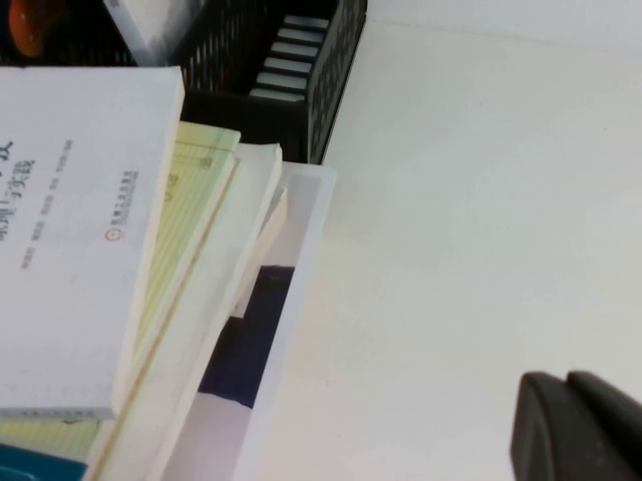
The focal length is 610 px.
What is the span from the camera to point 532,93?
1.708 feet

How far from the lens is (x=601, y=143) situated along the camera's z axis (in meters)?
0.481

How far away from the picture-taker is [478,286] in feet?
1.273

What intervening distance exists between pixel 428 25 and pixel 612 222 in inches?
10.64

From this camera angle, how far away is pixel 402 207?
430 mm

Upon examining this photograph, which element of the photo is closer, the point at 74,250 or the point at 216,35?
the point at 74,250

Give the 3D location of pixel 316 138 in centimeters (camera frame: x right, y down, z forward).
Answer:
(-0.2, -7.8, 41.1)

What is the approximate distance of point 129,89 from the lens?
0.310 m

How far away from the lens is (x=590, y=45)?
0.569m

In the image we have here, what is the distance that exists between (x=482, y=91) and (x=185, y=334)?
0.367 metres

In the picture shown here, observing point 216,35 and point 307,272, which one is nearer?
point 307,272

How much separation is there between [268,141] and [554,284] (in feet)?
0.665

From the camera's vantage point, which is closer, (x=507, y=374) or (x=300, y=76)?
(x=507, y=374)

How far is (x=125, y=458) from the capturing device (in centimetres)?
23.1

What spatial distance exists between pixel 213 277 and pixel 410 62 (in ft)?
1.131

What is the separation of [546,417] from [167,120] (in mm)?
245

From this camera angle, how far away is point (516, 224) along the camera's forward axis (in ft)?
1.389

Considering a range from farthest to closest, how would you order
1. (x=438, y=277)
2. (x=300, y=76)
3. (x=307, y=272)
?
(x=300, y=76), (x=438, y=277), (x=307, y=272)

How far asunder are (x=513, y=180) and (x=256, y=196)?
0.731 ft

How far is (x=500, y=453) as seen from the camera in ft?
1.047

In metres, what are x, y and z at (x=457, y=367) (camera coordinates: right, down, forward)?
(0.080, 0.065, 0.351)

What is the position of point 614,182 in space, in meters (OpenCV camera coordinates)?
(0.218, -0.052, 0.453)

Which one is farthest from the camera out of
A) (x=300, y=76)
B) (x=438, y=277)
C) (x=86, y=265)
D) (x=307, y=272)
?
(x=300, y=76)
